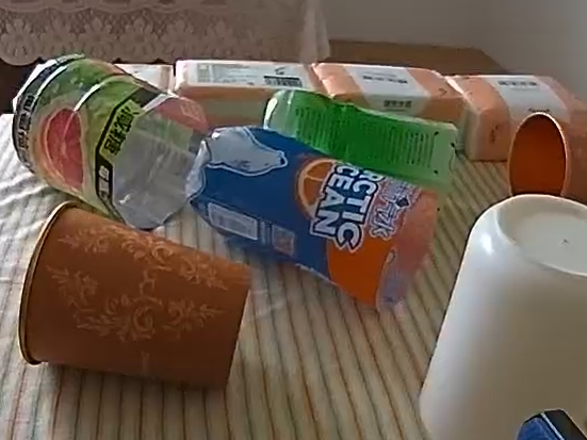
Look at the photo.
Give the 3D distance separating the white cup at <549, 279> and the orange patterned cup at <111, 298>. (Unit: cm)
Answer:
Around 16.2 centimetres.
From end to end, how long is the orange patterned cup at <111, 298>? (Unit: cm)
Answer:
Around 8.6 centimetres, longest side.
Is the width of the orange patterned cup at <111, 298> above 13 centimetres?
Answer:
No
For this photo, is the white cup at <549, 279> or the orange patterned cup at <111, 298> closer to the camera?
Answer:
Should be the white cup.
